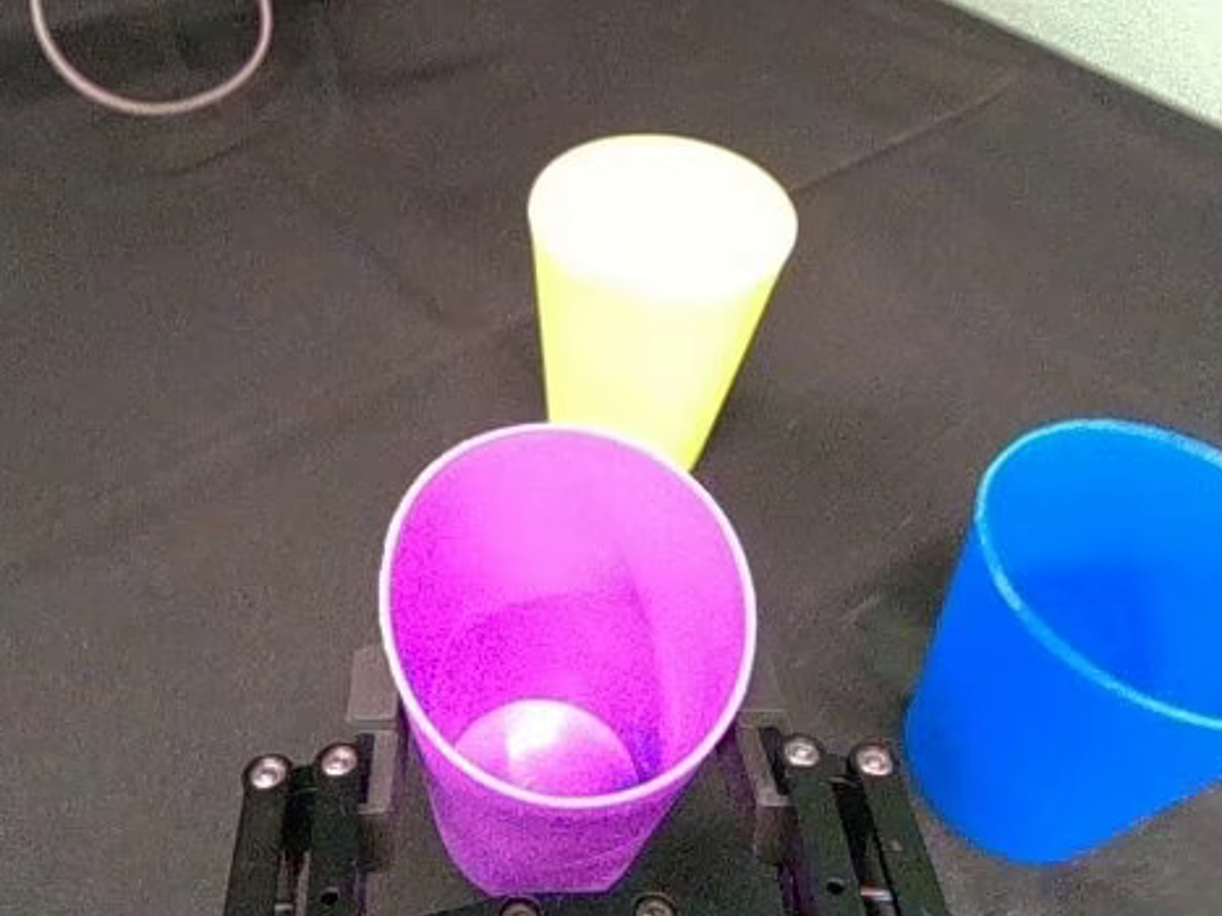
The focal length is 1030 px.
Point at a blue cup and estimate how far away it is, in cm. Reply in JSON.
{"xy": [1126, 647], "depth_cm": 22.3}
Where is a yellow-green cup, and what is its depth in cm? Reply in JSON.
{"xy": [660, 236], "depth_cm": 25.7}
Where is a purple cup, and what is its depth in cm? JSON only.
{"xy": [569, 603], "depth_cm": 19.0}
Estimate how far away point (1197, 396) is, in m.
0.324
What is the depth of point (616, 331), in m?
0.240
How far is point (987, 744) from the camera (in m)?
0.196
